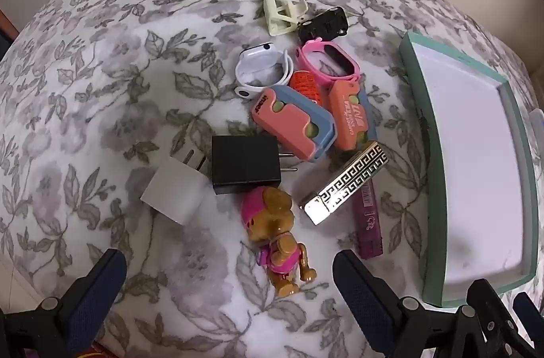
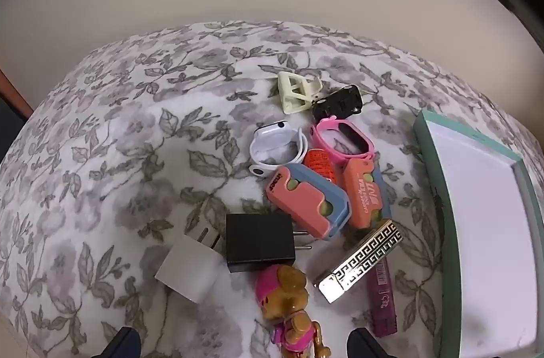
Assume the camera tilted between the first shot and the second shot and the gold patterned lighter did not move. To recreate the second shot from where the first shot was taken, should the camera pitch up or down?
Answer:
Up.
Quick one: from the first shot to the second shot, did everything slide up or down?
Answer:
Down.
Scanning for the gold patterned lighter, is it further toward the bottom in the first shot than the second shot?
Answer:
No.
